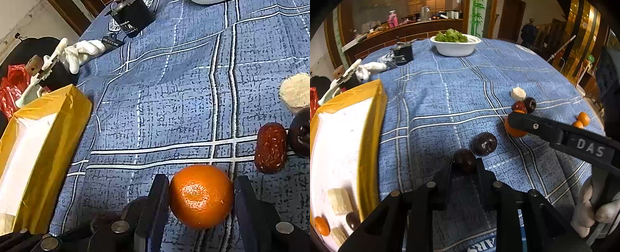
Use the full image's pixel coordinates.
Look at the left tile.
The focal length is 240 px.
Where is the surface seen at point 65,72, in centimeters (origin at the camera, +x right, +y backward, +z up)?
(-16.0, -39.7, 9.0)

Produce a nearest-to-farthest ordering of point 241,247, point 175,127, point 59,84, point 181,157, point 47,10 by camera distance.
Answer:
point 241,247 < point 181,157 < point 175,127 < point 59,84 < point 47,10

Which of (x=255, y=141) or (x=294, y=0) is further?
(x=294, y=0)

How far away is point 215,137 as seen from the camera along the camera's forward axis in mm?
167

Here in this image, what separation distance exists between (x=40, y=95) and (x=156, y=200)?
0.42 m

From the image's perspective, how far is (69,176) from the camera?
0.834 ft

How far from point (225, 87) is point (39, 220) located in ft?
0.75

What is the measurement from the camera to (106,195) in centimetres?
19.7

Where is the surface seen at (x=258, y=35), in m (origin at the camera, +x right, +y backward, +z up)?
(0.093, -0.197, 0.085)

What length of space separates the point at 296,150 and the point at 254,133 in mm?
36

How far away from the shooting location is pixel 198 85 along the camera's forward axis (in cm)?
19.6

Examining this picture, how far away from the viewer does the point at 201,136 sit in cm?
17.5

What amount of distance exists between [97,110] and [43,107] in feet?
0.51

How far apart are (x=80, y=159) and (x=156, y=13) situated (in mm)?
270

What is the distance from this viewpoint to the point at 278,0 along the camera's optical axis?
0.22 m

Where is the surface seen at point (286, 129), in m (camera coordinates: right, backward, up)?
(0.083, -0.136, -0.003)

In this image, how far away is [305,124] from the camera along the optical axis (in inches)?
4.33

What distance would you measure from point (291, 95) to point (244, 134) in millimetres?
42

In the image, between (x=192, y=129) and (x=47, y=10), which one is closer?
(x=192, y=129)

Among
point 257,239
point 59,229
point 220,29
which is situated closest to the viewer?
point 257,239

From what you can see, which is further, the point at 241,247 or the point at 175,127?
the point at 175,127

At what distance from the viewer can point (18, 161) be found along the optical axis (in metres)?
0.38

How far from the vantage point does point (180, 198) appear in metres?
0.12
